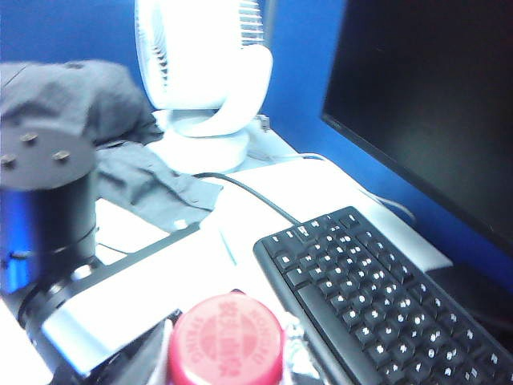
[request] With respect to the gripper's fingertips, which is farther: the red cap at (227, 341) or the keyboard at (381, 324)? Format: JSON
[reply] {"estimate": "keyboard"}
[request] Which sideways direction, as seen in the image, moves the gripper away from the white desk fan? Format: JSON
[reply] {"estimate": "right"}
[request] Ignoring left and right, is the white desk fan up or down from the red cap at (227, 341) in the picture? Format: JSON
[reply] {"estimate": "up"}
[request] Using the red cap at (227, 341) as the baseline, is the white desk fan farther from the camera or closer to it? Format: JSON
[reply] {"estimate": "farther"}
